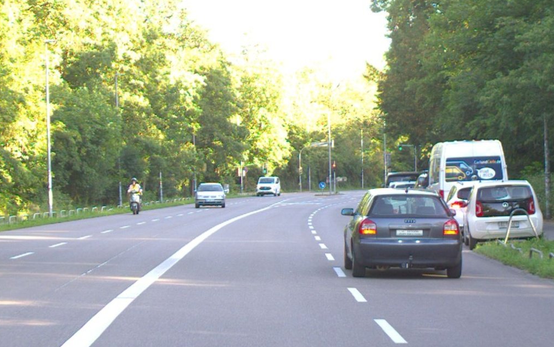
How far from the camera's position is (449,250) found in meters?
28.1

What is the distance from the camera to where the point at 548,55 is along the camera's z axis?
56.5 metres

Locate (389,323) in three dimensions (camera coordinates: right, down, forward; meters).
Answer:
(1.20, 1.59, 20.10)

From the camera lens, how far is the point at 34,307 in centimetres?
2150

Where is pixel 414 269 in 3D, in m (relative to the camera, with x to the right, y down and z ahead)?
(2.07, 1.44, 28.44)

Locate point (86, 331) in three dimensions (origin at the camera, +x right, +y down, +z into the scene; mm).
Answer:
(-1859, 1533, 18326)

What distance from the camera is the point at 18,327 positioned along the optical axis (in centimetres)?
1880

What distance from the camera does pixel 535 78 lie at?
52.2m

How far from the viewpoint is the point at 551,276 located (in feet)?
97.2

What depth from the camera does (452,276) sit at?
97.2ft

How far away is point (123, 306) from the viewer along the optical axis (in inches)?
863

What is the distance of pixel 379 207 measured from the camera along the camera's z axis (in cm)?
2815
